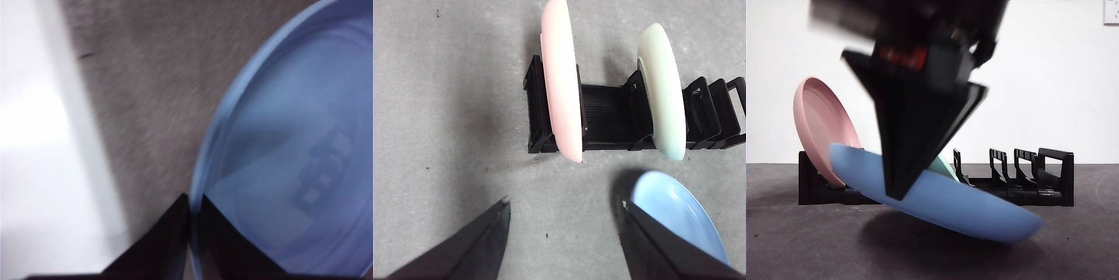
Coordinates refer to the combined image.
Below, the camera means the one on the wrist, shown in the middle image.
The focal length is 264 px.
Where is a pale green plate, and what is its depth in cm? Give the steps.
Location: (661, 87)
Opposite edges: (649, 27), (676, 160)
Apparent span = √((676 - 649)² + (160 - 27)²) = 136 px
Real span ≈ 17.5 cm
Distance from the camera = focal length × real span / apparent span = 264 × 17.5 / 136 = 34.0 cm
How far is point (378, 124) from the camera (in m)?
0.342
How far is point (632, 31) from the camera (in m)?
0.555
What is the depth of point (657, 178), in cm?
43.7
